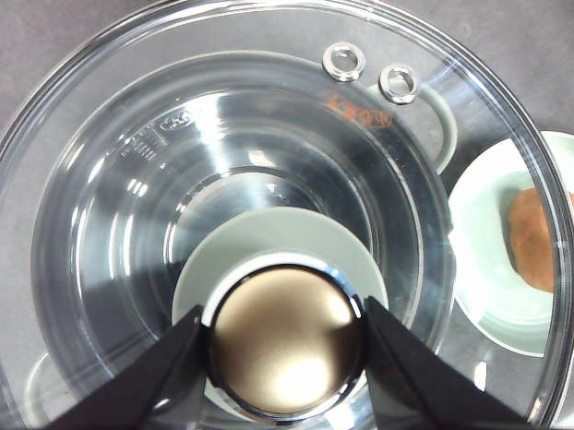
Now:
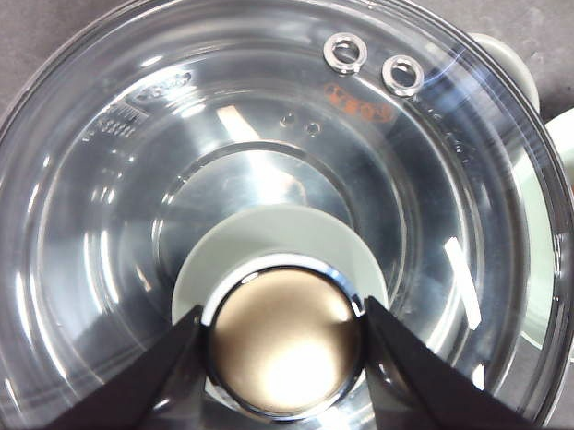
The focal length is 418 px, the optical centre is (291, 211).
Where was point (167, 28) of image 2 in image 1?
[187, 72]
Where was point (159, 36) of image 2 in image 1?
[181, 77]
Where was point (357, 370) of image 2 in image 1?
on the gripper
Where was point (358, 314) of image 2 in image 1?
moved
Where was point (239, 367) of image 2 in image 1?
moved
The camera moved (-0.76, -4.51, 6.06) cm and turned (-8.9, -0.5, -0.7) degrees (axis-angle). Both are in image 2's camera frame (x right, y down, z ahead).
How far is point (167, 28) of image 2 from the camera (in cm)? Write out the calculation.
Same point in image 1: (187, 72)
Lens distortion: small
Corrected for the turn = (187, 72) rotated by (8.9, 0.5, 0.7) degrees = (186, -6)
Shift in y = -6 - 28 = -34 px
Pixels from centre = -6 - 211 = -217 px
Depth = (focal length * move down - pixels from centre * move ahead) / shift = (418 * (-4.51) - (-217) * 6.06) / (-34) = (-1885.18 - (-1315.02)) / (-34) = -570.16 / (-34) = 16.8 cm
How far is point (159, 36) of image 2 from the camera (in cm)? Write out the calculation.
Same point in image 1: (181, 77)
Lens distortion: small
Corrected for the turn = (181, 77) rotated by (8.9, 0.5, 0.7) degrees = (180, 0)
Shift in y = 0 - 36 = -36 px
Pixels from centre = 0 - 211 = -211 px
Depth = (focal length * move down - pixels from centre * move ahead) / shift = (418 * (-4.51) - (-211) * 6.06) / (-36) = (-1885.18 - (-1278.66)) / (-36) = -606.52 / (-36) = 16.8 cm
